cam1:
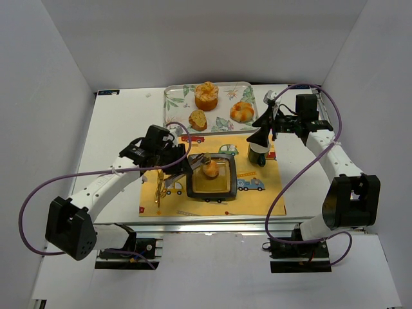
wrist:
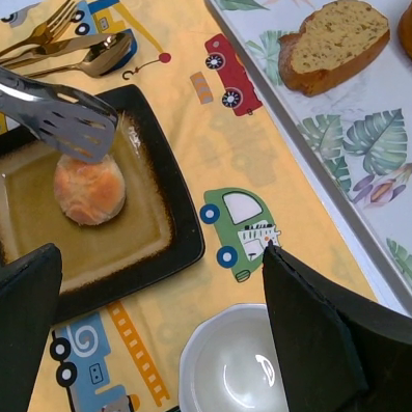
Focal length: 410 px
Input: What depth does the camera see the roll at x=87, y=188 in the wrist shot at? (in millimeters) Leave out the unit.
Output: 348
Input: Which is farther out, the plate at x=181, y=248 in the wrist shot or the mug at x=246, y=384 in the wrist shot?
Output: plate
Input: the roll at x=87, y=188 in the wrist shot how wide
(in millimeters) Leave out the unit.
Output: 61
